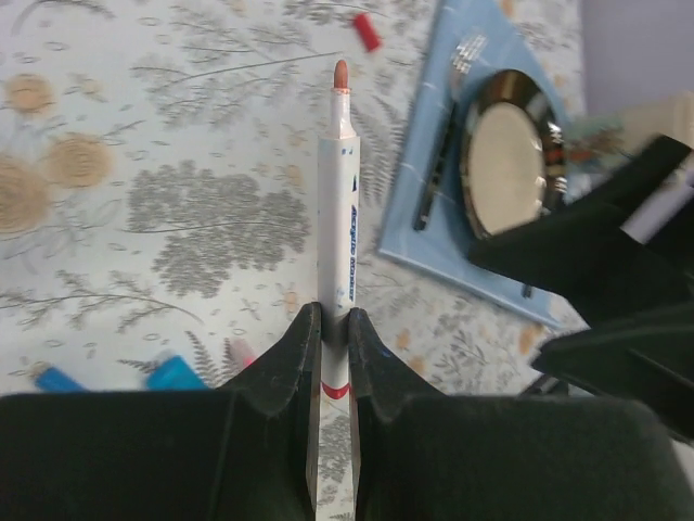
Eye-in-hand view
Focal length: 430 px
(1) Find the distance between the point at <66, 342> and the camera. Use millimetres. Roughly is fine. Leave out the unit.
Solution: 236
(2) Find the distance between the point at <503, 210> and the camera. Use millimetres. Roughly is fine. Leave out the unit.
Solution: 488
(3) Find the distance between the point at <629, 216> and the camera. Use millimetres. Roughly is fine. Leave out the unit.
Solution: 223
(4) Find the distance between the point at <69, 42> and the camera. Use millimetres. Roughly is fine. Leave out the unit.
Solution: 230
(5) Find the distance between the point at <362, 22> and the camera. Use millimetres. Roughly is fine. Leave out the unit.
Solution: 352
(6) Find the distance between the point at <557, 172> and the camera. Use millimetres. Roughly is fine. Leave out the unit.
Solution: 536
